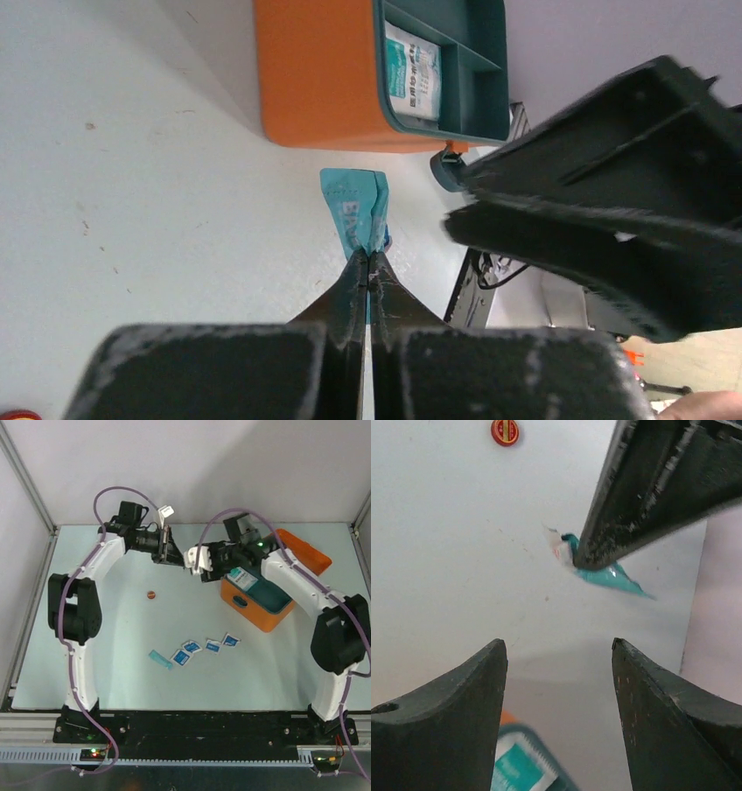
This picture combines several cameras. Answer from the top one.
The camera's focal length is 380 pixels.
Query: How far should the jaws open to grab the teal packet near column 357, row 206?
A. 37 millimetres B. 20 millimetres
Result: B
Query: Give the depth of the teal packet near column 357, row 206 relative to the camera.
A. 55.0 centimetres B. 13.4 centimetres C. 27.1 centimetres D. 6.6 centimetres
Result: B
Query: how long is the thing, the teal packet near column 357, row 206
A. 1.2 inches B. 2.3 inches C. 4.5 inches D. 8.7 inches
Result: A
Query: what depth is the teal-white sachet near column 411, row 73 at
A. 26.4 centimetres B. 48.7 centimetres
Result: A
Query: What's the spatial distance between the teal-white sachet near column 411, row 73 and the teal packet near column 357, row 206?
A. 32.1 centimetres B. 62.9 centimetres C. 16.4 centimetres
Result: C
